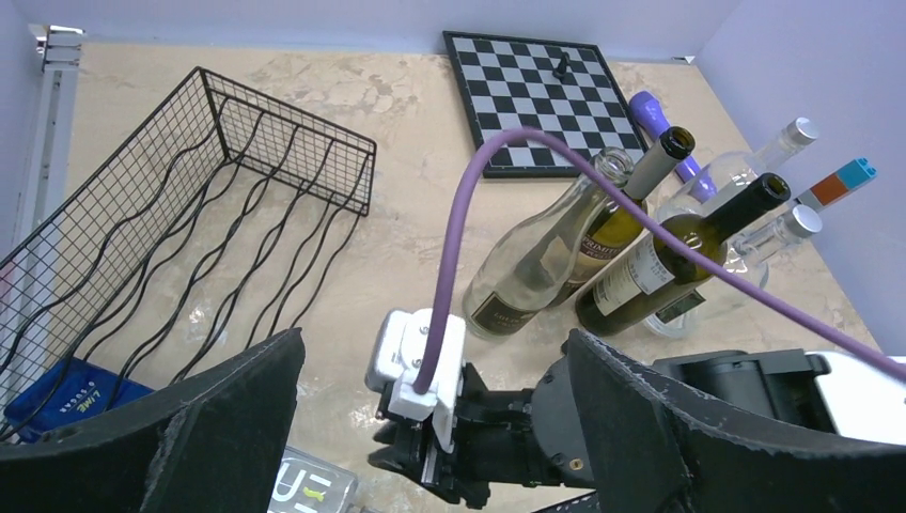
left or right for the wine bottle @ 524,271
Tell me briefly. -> Right, I think.
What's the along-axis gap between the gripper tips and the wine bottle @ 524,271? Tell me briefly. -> Roughly 20.0 cm ahead of the tips.
